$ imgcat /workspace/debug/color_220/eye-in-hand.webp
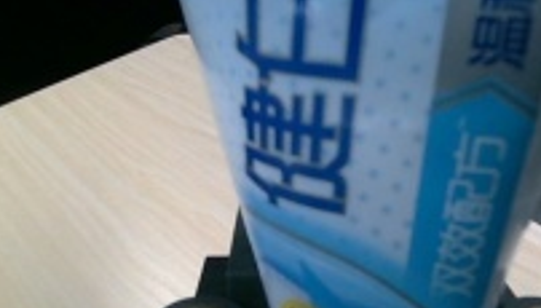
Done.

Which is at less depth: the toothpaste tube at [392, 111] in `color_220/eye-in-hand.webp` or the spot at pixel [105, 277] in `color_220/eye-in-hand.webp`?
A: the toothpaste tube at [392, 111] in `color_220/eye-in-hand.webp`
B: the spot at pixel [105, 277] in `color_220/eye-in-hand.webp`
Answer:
A
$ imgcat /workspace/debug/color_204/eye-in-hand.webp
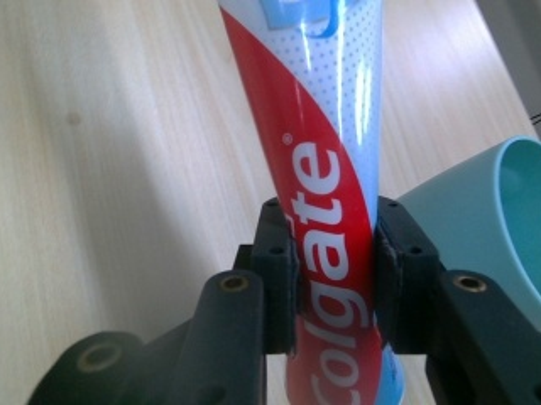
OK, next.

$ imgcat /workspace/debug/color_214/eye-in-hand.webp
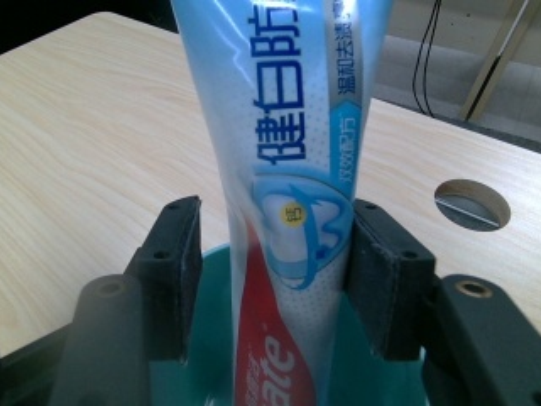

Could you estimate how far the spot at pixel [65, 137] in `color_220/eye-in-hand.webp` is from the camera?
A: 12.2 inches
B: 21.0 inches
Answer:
B
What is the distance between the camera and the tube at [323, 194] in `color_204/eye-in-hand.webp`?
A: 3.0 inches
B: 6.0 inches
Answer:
A
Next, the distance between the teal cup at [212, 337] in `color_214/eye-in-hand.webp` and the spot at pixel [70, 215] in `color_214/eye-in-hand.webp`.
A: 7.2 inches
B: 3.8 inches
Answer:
A
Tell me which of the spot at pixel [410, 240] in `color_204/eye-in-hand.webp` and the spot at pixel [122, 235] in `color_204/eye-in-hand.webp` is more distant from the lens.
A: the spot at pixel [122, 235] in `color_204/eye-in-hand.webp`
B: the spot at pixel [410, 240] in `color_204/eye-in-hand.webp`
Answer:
A
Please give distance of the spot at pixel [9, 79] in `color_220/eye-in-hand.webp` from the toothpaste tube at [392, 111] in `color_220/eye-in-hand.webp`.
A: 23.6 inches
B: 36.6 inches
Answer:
B
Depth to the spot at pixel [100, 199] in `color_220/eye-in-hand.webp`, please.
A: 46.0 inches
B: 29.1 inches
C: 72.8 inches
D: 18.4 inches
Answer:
D
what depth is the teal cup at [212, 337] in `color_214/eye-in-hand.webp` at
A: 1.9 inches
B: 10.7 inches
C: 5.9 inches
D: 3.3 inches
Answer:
C
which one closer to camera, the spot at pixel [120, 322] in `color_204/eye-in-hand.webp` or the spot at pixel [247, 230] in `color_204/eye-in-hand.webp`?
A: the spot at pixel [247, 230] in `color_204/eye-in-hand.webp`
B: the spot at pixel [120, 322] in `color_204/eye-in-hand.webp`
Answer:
B
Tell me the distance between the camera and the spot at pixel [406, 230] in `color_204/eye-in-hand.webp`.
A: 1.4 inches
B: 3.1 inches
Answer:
B
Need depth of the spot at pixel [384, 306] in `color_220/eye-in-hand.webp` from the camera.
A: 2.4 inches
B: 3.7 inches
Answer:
A
